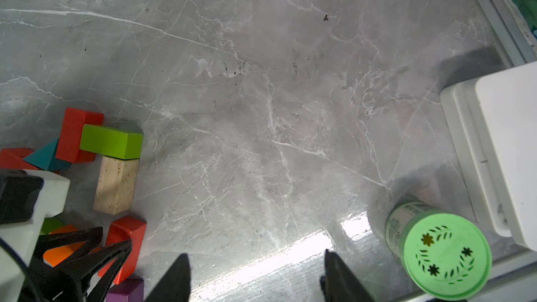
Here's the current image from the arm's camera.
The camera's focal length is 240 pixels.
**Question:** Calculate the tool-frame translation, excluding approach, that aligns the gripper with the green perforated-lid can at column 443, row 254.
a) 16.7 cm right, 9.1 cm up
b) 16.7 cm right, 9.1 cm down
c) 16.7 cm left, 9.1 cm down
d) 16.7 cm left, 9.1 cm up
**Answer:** b

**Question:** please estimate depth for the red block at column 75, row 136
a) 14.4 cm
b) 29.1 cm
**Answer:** b

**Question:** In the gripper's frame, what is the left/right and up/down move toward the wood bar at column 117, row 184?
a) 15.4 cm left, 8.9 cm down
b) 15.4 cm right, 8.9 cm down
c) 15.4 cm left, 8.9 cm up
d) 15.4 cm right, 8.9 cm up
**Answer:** a

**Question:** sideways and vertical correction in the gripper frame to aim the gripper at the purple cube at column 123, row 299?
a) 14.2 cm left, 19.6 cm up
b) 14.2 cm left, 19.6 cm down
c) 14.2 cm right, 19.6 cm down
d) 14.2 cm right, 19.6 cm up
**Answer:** b

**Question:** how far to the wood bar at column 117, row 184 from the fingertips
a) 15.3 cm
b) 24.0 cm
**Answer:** b

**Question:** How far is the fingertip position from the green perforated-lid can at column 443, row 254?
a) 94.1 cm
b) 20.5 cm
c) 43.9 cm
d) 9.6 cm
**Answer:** b

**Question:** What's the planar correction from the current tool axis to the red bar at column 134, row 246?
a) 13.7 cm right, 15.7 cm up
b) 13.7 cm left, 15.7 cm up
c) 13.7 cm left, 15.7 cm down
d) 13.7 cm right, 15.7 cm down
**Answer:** c

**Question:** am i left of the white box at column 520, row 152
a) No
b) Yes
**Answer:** b

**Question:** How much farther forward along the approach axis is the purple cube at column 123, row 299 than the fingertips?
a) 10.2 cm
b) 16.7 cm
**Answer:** a

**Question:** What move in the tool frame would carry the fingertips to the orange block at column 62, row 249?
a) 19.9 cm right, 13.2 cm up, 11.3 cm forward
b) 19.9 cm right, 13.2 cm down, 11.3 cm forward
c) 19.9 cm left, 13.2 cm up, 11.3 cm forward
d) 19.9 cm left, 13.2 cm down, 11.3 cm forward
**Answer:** d

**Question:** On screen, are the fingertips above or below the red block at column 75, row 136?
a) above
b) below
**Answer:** b

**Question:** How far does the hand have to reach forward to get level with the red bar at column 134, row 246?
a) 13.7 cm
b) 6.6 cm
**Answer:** a

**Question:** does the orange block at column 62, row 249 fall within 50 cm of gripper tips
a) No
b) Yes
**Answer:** b

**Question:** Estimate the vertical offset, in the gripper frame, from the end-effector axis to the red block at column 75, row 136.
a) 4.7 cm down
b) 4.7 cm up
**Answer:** a

